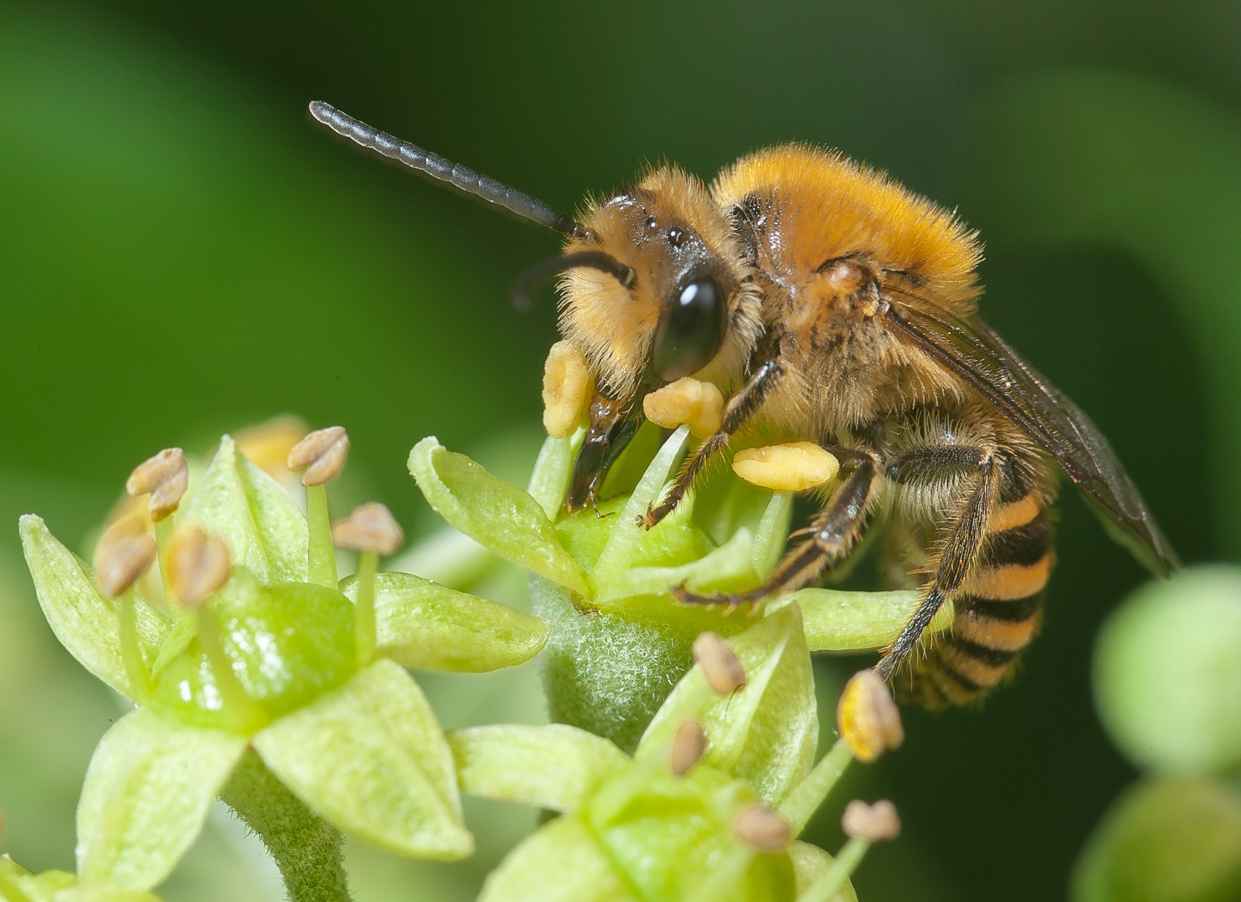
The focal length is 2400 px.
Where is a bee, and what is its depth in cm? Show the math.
Location: (832, 376)
Edge pixels: (317, 103), (1166, 575)
Span in the image = sqrt((1166 - 317)^2 + (575 - 103)^2) = 971 px
Physical span: about 1.5 cm
Depth = focal length * physical span / span in the image = 2400 * 1.5 / 971 = 3.7 cm
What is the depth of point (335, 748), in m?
0.031
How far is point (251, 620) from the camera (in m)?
0.033
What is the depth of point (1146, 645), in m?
0.045
